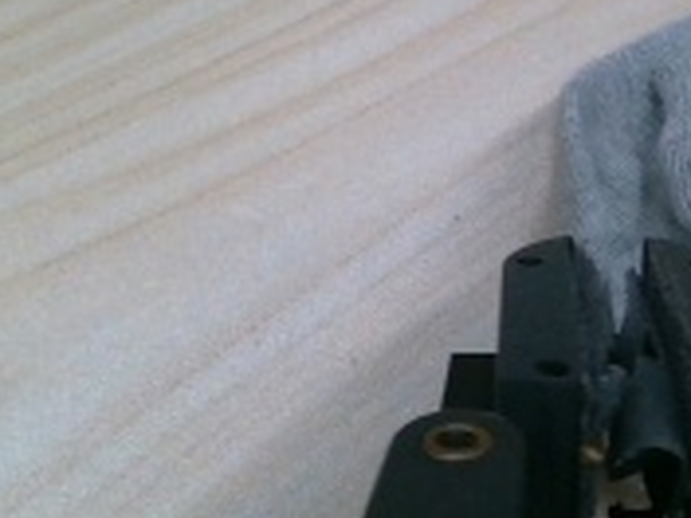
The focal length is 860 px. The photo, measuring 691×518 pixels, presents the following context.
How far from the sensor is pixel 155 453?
0.407 ft

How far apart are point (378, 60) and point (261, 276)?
0.045 meters

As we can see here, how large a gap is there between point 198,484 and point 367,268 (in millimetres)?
39

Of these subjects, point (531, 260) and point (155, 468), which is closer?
point (531, 260)

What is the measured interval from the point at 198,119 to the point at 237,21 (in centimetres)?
2.2

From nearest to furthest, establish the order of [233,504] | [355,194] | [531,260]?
1. [531,260]
2. [233,504]
3. [355,194]

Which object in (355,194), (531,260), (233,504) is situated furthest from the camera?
(355,194)

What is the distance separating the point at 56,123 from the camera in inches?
5.95

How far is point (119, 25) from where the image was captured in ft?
0.525

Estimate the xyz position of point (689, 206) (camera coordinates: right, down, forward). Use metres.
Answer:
(0.050, -0.008, 0.119)

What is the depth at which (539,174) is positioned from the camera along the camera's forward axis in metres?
0.140

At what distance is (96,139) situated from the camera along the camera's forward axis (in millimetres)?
149

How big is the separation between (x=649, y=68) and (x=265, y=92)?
6.5cm

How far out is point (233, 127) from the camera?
0.487 ft

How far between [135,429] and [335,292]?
33 mm

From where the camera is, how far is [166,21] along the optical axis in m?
0.160

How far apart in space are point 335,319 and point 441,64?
52 millimetres

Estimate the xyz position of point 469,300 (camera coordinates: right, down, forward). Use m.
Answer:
(0.019, 0.006, 0.131)

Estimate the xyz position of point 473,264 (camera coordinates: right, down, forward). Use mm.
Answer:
(20, 1, 133)

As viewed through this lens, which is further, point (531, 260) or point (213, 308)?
point (213, 308)

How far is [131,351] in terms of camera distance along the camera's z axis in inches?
5.18

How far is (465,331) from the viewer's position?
0.420 feet

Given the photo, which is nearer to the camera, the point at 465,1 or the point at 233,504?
the point at 233,504
